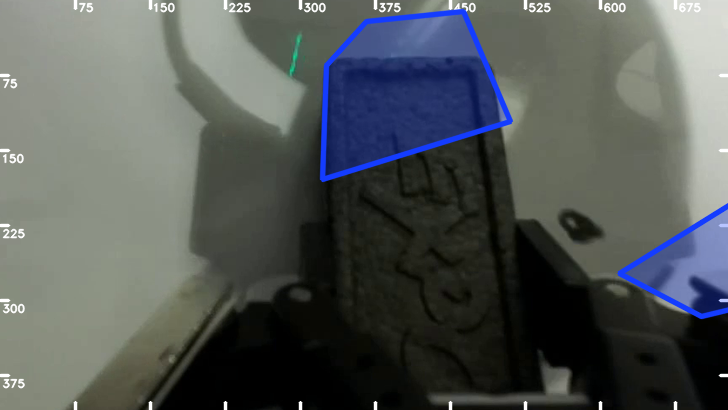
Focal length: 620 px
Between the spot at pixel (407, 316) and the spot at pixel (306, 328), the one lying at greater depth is the spot at pixel (407, 316).
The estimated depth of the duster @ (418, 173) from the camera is 6.5 in.
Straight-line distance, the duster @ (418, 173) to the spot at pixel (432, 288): 1.3 in.
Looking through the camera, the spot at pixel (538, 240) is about 6.1 in away.
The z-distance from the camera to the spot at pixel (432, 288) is 5.9 in.
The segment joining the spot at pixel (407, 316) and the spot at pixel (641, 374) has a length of 2.3 in.
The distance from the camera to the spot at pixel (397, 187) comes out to 6.4 in.
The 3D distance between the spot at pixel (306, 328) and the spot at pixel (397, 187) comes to 2.5 in.
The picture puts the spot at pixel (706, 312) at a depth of 4.9 in.
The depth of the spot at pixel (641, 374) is 3.8 in.
